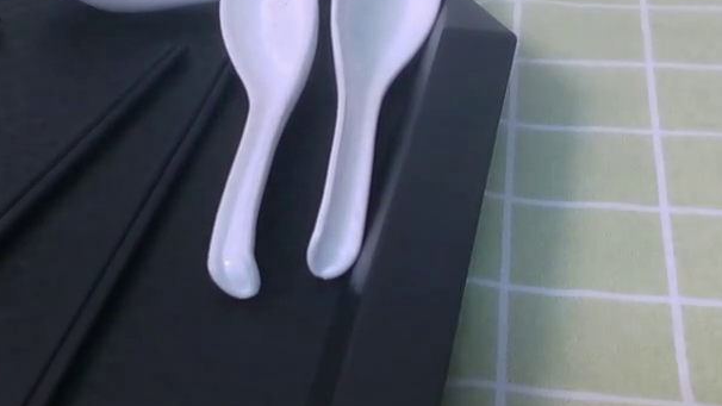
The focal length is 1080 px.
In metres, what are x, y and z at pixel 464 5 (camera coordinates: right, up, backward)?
(0.037, 0.072, -0.400)

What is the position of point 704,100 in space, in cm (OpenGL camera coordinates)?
(11.8, 3.5, -38.3)

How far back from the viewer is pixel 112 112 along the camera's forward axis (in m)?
0.393

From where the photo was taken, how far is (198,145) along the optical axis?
0.380m

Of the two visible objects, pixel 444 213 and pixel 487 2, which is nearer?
pixel 444 213

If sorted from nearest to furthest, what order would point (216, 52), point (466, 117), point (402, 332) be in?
point (402, 332), point (466, 117), point (216, 52)

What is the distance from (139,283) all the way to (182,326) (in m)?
0.025

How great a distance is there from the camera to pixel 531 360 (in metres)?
0.298

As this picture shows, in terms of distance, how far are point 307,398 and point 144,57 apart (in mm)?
187

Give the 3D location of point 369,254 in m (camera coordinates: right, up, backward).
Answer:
(0.003, -0.015, -0.307)

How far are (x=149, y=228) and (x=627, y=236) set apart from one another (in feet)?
0.491

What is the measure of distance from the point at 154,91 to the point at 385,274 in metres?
0.154

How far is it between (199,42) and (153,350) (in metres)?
0.163

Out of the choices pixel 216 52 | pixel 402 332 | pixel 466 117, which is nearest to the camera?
pixel 402 332

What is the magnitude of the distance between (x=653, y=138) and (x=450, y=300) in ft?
0.396

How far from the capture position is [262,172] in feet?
1.116

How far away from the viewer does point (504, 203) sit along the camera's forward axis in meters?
0.349

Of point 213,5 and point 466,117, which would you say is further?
point 213,5

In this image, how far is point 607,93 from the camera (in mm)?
390

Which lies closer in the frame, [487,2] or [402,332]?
[402,332]

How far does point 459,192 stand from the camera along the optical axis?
12.58 inches

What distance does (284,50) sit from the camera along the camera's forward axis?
37.8 cm

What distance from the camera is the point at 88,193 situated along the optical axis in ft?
1.190
